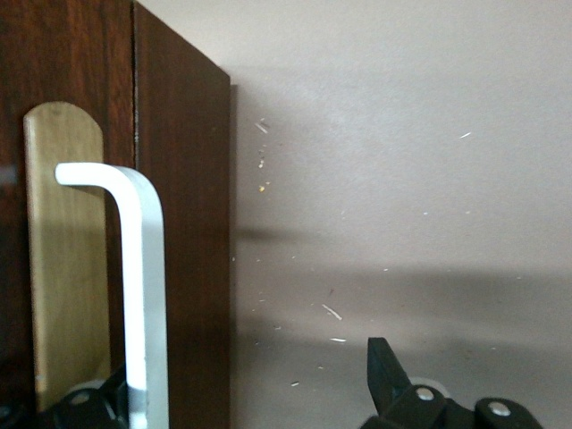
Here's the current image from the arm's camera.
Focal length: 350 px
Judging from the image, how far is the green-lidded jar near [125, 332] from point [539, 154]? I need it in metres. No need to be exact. No green-lidded jar in view, so I can't say.
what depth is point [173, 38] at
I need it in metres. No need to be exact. The camera sees point [173, 38] at a depth of 0.18 metres.
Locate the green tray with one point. I don't see any green tray in this image.
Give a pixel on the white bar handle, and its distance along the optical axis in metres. [144, 296], 0.11 metres
